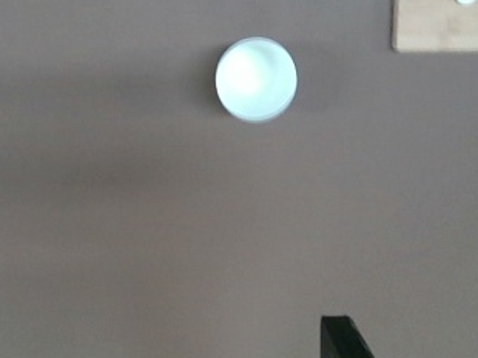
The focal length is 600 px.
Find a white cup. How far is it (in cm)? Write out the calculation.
Location: (258, 71)
Opposite edges: (256, 37), (256, 122)
Span in pixels = 122 − 37 = 85 px
Real span ≈ 8.7 cm
Distance = focal length × real span / span in pixels = 600 × 8.7 / 85 = 61.4 cm
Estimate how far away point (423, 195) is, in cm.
66.1
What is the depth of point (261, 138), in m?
0.658
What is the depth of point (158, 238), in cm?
68.7
